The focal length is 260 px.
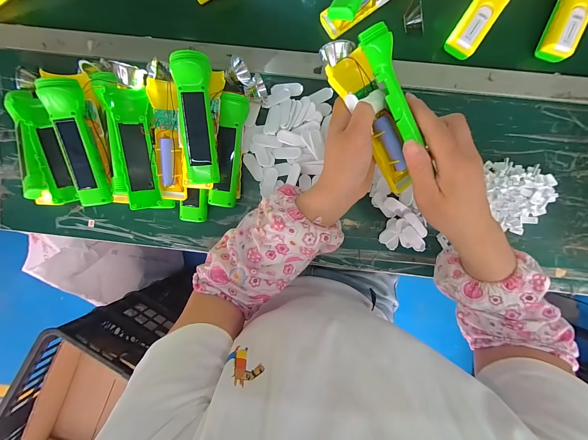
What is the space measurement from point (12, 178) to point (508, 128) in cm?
81.8

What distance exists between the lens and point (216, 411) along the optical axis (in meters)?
0.20

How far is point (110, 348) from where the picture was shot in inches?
22.04

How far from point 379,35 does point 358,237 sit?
278 millimetres

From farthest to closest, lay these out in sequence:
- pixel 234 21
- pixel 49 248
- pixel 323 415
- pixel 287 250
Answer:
pixel 49 248 > pixel 234 21 > pixel 287 250 > pixel 323 415

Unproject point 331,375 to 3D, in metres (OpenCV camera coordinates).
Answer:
(0.033, 0.140, 0.239)

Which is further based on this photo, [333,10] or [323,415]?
[333,10]

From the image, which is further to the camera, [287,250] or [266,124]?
[266,124]

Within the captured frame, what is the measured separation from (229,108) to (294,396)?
1.157 feet

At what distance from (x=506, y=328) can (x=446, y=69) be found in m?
0.37

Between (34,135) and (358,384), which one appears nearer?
(358,384)

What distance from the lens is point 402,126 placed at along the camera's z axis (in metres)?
0.26

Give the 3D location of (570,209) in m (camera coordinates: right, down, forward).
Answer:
(0.440, -0.017, 0.426)

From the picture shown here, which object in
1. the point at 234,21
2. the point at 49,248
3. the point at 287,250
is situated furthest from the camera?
the point at 49,248

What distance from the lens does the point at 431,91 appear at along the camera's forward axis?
41.5cm

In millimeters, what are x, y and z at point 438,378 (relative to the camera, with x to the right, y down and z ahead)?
(133, 146, 247)

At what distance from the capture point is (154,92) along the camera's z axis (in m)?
0.35

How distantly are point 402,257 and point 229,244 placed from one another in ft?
0.93

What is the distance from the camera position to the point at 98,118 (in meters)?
0.35

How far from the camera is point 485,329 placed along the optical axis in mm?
342

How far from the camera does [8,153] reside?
1.395 ft

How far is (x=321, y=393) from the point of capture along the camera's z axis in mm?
223

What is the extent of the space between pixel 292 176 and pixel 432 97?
255 mm
